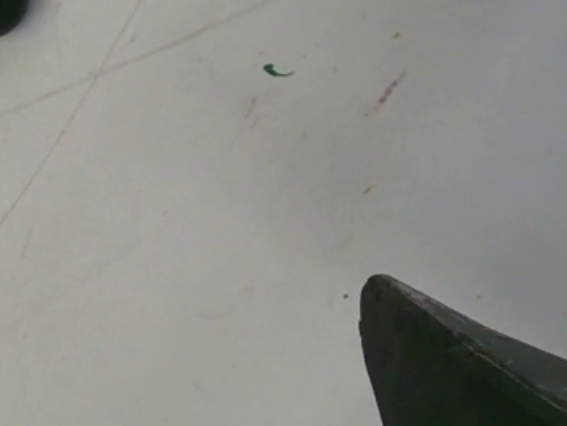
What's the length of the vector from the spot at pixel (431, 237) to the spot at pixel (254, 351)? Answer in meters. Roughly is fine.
Approximately 0.08 meters
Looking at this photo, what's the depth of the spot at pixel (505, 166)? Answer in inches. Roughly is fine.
Approximately 12 inches
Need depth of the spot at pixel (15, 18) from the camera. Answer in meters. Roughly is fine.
Approximately 0.29 meters
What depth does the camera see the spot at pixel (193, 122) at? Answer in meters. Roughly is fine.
Approximately 0.30 meters
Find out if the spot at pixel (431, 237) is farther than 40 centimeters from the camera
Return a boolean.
False
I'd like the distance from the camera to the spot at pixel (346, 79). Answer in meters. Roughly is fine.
Approximately 0.30 meters
